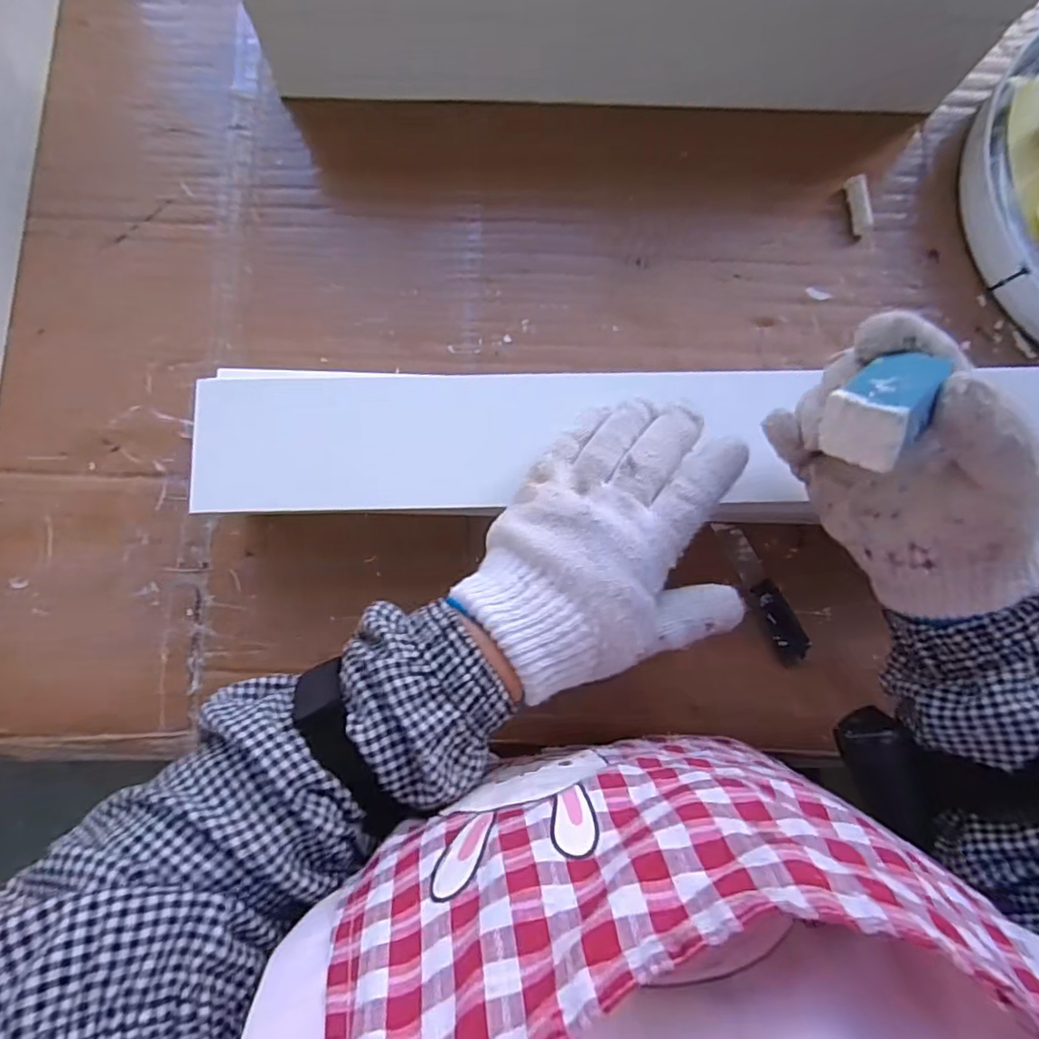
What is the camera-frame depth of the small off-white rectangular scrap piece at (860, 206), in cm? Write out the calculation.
Edges: (853, 176), (864, 238)
True size across the view ≈ 4.8 cm
Size in the image = √((864 − 853)² + (238 − 176)²) = 63 px
Focal length ≈ 600 px
Depth = focal length × true size / size in the image = 600 × 4.8 / 63 = 45.7 cm
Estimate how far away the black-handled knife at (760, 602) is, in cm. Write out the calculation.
Edges: (726, 525), (800, 663)
True size across the view ≈ 10.9 cm
Size in the image = √((800 − 726)² + (663 − 525)²) = 157 px
Depth = focal length × true size / size in the image = 600 × 10.9 / 157 = 41.7 cm
